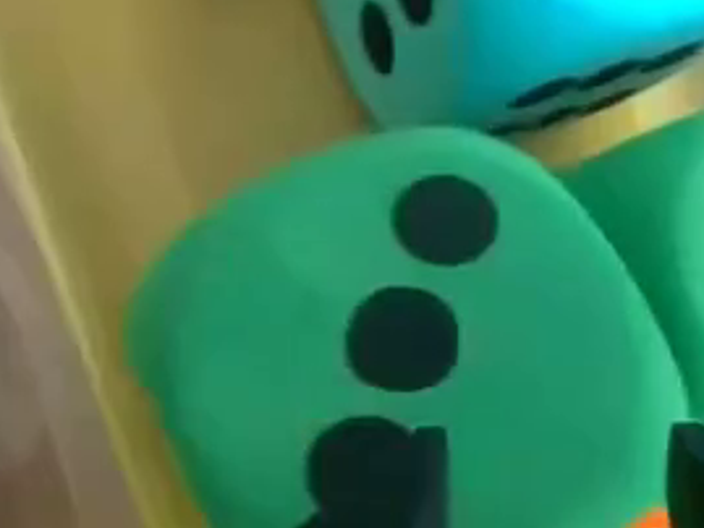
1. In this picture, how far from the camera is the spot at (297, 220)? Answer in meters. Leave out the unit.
0.138
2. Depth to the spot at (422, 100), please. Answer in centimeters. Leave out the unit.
19.4
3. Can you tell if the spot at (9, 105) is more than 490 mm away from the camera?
No.
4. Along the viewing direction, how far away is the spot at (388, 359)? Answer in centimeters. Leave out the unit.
13.1
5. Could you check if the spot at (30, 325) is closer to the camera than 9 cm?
No.
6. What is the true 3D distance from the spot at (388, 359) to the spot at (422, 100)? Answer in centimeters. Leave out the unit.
8.1
